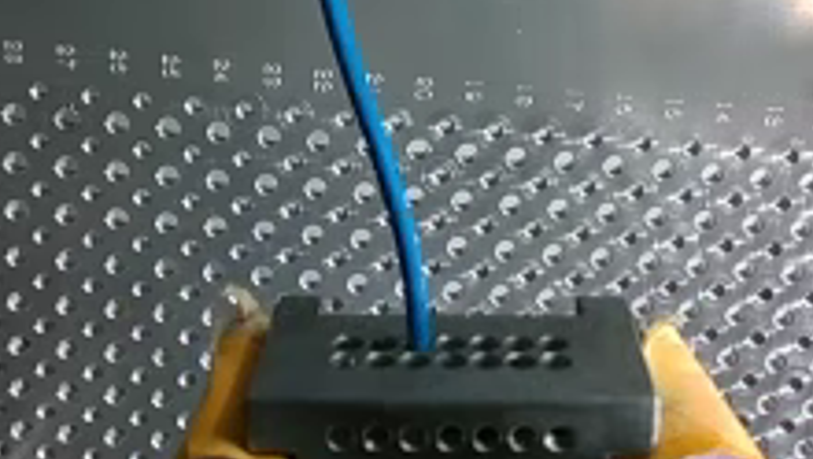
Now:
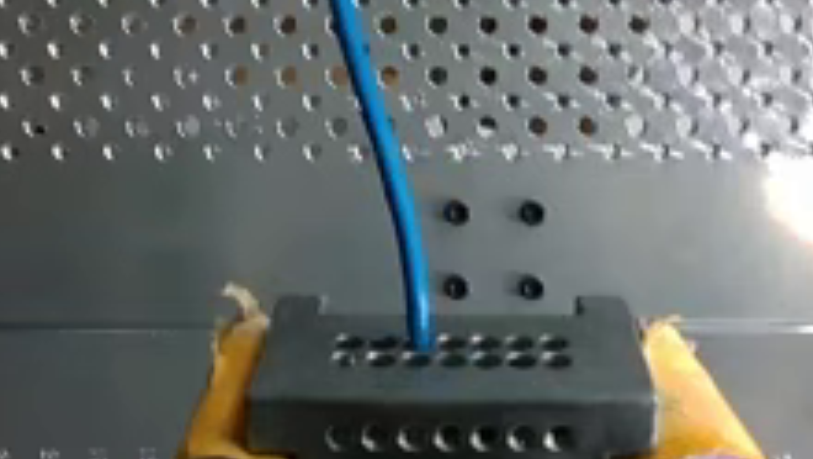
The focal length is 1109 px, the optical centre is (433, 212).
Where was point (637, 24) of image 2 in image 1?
out of view
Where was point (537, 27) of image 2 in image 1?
out of view
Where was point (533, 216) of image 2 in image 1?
out of view
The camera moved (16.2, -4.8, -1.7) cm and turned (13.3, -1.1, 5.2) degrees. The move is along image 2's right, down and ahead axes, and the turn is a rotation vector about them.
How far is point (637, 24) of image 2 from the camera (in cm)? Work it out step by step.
In image 1: out of view, so can't triangulate
Estimated depth ≈ 44.3 cm
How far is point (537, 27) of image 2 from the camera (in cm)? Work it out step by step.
In image 1: out of view, so can't triangulate
Estimated depth ≈ 44.5 cm
